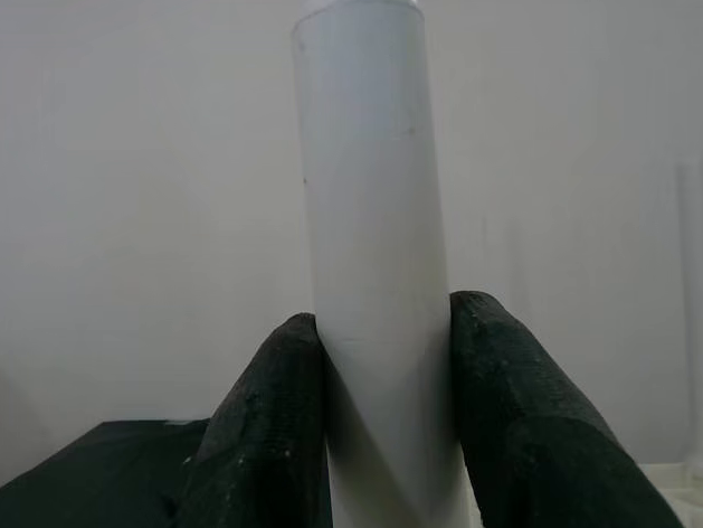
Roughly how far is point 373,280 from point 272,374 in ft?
0.07

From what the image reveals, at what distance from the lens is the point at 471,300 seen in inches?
3.50

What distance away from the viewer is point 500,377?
0.214ft

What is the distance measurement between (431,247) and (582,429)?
0.04 metres

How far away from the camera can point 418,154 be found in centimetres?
8.0

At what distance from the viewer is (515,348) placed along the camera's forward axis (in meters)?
0.07

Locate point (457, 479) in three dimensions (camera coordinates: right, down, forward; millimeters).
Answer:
(20, 40, 84)

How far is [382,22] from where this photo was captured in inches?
2.99

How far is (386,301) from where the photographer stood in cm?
7.7

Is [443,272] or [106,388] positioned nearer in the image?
[443,272]

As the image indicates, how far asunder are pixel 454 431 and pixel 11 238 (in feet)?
3.29

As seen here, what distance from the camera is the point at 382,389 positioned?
7.7cm

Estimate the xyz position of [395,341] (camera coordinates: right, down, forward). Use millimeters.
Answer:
(7, 13, 77)

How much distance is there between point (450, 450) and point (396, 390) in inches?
0.67

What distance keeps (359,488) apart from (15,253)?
38.89 inches

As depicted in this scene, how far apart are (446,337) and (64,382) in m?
0.98

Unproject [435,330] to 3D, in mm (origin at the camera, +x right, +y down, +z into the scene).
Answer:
(15, 12, 81)

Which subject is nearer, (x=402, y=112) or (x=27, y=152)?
(x=402, y=112)

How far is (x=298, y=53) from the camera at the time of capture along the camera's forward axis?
0.08 metres

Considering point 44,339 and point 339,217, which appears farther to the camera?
point 44,339

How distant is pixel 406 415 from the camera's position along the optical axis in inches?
3.05
